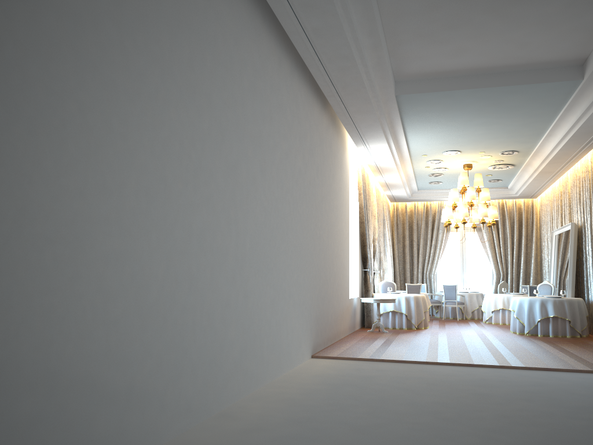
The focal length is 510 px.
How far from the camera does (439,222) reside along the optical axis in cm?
1841

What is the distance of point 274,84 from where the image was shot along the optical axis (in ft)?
20.8

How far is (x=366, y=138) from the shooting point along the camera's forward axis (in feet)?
34.5

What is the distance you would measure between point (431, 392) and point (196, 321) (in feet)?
9.23

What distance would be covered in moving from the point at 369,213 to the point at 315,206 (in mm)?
5267

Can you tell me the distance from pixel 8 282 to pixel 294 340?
4968mm

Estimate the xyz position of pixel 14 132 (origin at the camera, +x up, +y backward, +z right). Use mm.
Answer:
(424, -2421, -1331)

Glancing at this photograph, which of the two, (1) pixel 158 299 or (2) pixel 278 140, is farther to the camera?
(2) pixel 278 140

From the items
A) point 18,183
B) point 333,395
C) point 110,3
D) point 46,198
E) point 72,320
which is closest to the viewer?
point 18,183

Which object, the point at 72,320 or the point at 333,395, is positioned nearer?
the point at 72,320

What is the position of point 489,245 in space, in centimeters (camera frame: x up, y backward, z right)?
(-81, -1778, 669)

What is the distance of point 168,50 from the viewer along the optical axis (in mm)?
3827

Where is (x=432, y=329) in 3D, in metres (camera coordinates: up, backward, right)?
(-2.62, -12.61, 3.35)

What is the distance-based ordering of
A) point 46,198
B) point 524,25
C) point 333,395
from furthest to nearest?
point 524,25 → point 333,395 → point 46,198

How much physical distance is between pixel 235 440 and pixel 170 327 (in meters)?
0.96

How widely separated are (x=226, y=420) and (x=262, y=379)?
4.67 ft

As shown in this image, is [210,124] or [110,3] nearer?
[110,3]

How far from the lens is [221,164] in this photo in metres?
4.73

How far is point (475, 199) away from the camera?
13051 mm

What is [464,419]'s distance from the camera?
443 centimetres

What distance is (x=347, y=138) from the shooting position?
11416mm

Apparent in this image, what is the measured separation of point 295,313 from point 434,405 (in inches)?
101

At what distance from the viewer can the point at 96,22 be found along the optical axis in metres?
3.03
